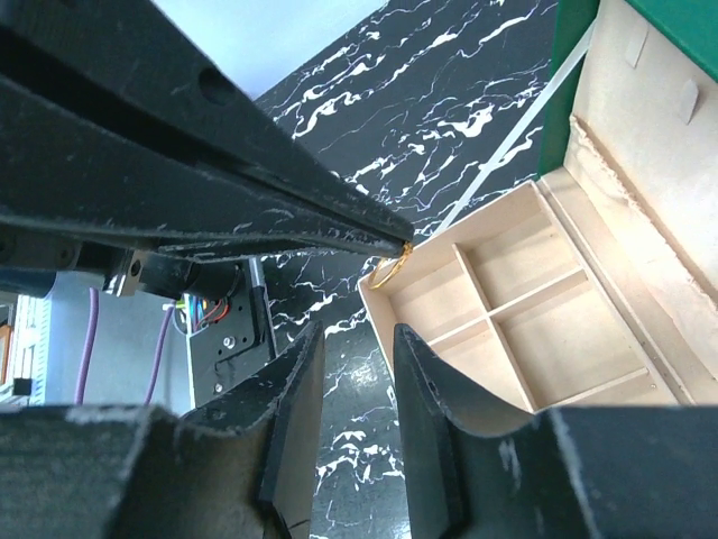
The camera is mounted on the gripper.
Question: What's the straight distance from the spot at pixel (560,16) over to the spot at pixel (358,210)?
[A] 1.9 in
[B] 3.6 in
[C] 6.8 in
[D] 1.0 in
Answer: [C]

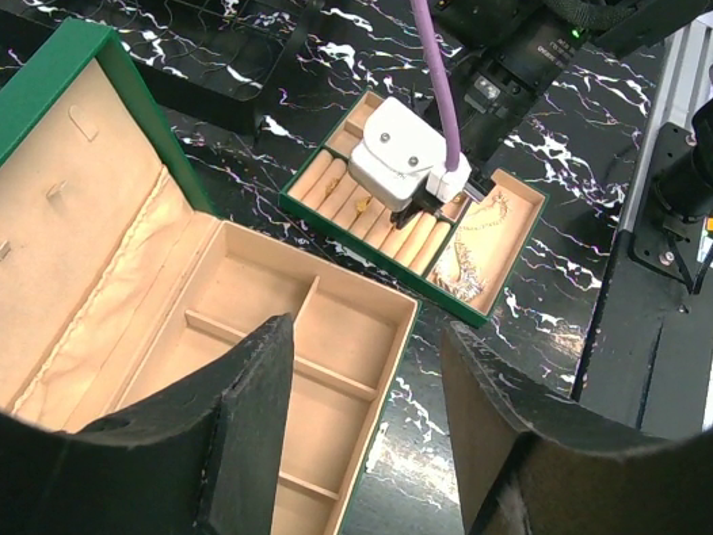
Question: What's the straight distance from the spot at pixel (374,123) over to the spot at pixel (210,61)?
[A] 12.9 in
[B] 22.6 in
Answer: [A]

